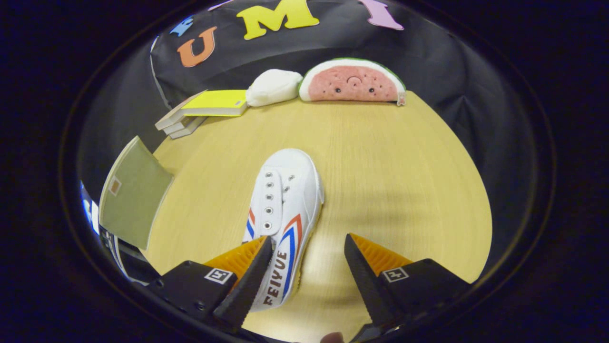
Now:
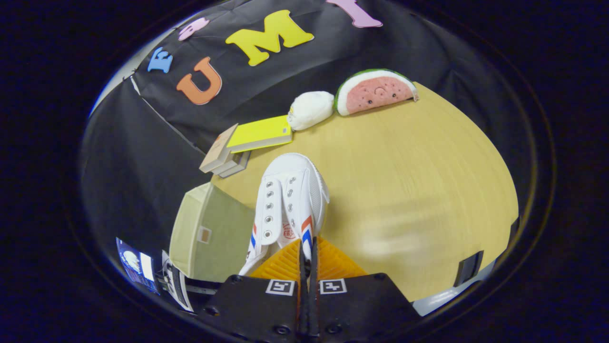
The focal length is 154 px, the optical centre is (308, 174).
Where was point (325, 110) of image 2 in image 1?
[284, 90]
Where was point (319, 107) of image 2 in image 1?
[279, 85]
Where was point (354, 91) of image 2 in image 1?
[323, 74]
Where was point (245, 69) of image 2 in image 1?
[238, 41]
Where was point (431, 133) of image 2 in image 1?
[400, 140]
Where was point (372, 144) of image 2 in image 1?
[312, 133]
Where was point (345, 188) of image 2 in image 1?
[249, 175]
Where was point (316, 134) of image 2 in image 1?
[267, 113]
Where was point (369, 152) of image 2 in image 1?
[302, 141]
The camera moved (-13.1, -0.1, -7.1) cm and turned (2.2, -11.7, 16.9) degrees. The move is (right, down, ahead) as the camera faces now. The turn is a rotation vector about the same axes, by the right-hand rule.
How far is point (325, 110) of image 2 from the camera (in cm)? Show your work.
In image 1: (284, 90)
Lens distortion: too large to triangulate
Estimated depth ≈ 49.4 cm
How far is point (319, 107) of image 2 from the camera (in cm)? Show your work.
In image 1: (279, 85)
Lens distortion: too large to triangulate
Estimated depth ≈ 48.2 cm
